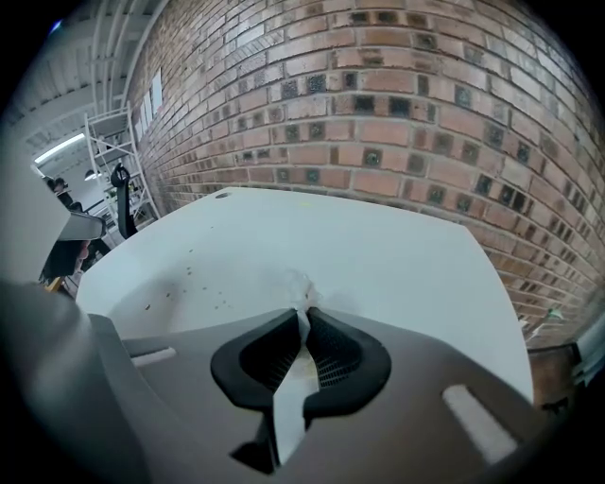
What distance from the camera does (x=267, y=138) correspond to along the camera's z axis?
371 millimetres

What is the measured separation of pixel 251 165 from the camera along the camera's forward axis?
449 millimetres

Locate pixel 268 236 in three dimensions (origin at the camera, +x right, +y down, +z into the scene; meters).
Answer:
(-0.057, -0.003, 0.227)

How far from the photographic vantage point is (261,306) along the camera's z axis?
129 mm

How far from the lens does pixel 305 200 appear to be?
349mm

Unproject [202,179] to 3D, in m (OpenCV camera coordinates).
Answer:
(-0.527, -0.310, 0.616)

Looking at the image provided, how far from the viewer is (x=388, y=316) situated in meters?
0.113

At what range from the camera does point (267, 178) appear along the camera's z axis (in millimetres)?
449

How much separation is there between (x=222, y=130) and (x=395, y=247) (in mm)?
649

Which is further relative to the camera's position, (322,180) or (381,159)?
(322,180)

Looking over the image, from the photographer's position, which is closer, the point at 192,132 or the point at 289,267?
the point at 289,267

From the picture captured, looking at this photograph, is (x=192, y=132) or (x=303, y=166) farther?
(x=192, y=132)

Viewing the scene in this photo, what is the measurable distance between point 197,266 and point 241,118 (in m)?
0.475

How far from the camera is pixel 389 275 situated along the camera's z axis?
152mm

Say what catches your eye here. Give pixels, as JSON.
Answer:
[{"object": "brick wall", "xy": [398, 103]}, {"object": "small crumpled white tissue", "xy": [301, 287]}]

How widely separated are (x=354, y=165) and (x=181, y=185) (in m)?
1.097

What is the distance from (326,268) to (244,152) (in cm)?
49.0

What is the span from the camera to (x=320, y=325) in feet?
0.272
